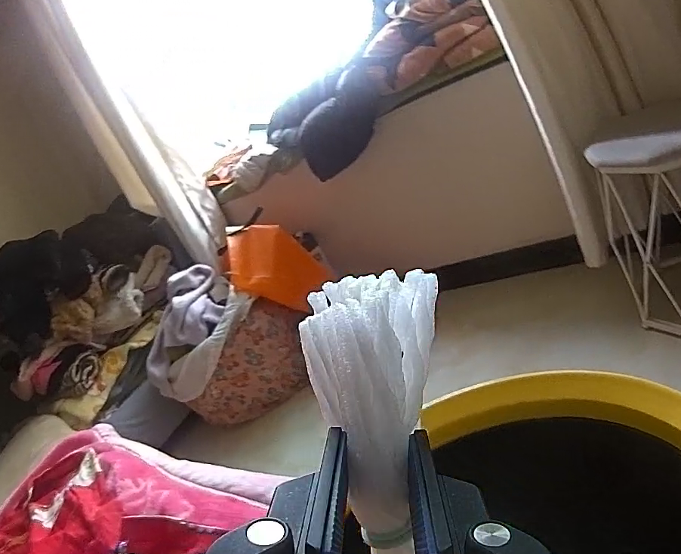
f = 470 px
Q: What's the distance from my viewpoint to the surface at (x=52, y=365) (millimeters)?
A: Roughly 1533 millimeters from the viewpoint.
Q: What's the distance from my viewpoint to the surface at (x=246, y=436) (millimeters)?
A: Roughly 1449 millimeters from the viewpoint.
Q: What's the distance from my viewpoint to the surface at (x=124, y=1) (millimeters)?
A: Roughly 1757 millimeters from the viewpoint.
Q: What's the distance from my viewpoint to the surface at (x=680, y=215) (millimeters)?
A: Roughly 946 millimeters from the viewpoint.
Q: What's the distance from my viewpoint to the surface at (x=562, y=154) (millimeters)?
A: Roughly 887 millimeters from the viewpoint.
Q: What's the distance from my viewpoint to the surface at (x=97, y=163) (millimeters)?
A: Roughly 2355 millimeters from the viewpoint.
